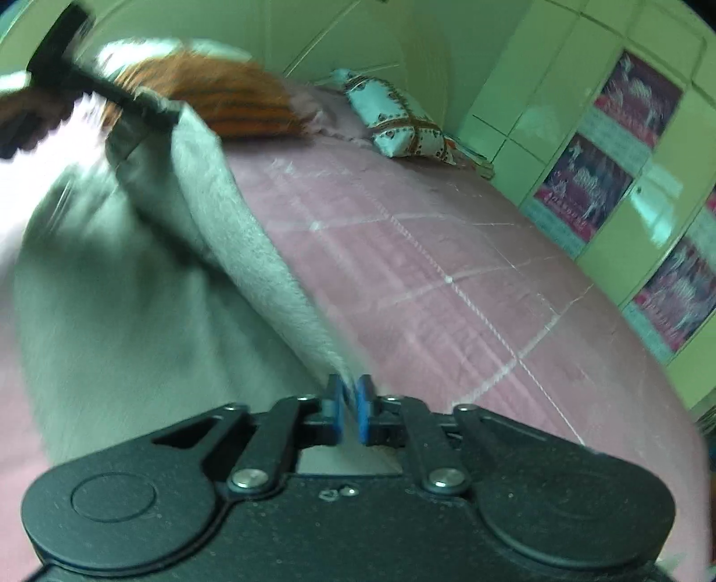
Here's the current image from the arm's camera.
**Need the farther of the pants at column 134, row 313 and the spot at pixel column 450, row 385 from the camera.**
the spot at pixel column 450, row 385

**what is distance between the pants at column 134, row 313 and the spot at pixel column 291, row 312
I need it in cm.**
16.7 cm

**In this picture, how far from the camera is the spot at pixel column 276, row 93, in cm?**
57.9 cm

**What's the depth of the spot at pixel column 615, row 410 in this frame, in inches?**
18.1 in

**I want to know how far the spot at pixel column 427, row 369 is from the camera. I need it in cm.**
35.4 cm

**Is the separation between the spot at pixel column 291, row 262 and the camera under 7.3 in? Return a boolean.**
false

